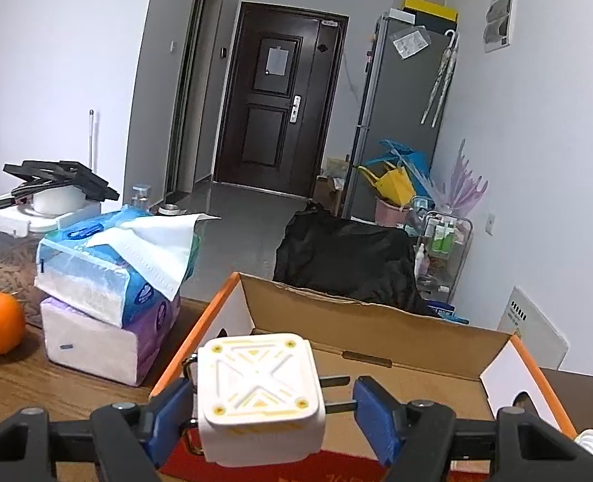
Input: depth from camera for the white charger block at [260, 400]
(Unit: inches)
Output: 4.9 inches
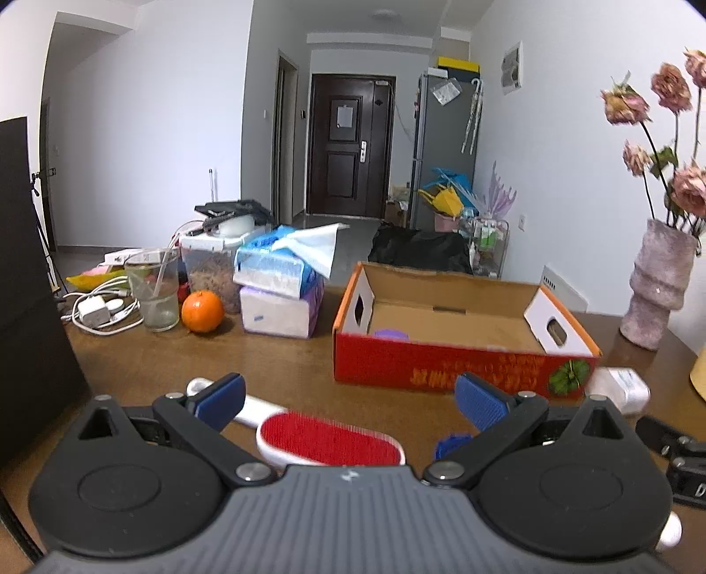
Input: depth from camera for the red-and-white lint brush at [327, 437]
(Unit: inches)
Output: 10.2 inches
